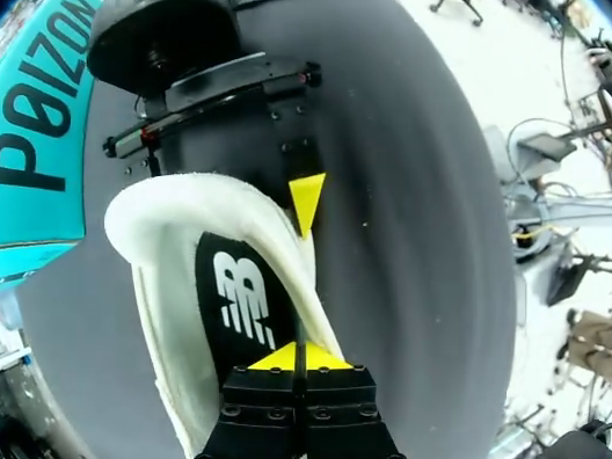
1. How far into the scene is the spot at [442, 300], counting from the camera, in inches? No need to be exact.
7 inches
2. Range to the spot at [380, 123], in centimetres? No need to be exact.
17 centimetres
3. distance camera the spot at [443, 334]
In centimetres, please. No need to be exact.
17 centimetres
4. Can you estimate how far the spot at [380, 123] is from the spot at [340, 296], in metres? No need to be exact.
0.14 metres
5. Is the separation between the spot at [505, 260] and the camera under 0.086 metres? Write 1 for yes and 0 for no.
0
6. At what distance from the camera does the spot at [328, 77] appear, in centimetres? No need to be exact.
18 centimetres
